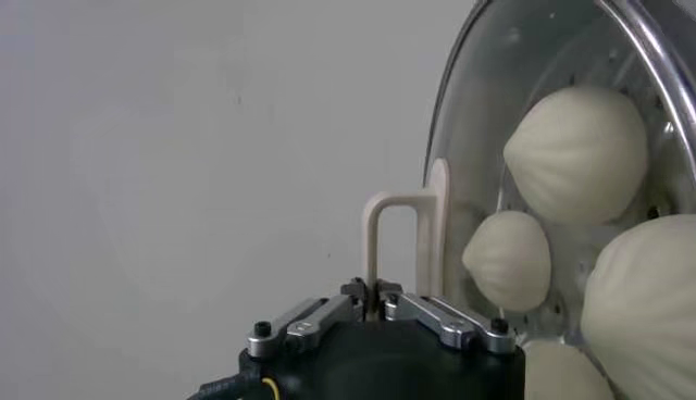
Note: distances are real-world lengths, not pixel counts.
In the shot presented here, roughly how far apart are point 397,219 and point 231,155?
0.266 meters

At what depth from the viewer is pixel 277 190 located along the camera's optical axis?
53.4 cm

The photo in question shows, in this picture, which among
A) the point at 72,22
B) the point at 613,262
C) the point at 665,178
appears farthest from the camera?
the point at 72,22

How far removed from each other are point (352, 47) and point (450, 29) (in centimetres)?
14.6

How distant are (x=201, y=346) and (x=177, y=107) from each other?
36.4 centimetres

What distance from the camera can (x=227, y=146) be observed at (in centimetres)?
52.9

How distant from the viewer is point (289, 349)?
153mm

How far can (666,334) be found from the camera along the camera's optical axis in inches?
4.38

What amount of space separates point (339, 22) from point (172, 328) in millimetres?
527

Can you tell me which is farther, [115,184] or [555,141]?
[115,184]

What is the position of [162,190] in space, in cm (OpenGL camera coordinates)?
(-28.3, 1.9, -53.3)

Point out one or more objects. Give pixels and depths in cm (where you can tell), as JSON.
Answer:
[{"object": "cover", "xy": [479, 130]}, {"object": "steamed baozi", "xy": [576, 152], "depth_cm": 17.1}]

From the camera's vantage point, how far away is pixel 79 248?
53.7 centimetres

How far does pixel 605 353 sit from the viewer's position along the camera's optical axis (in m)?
0.133

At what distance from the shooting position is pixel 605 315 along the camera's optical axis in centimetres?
13.0

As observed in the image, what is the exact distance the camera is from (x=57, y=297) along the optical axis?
1.778ft

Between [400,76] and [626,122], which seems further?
[400,76]

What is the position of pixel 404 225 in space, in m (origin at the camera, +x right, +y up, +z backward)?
(0.079, -0.033, -0.541)
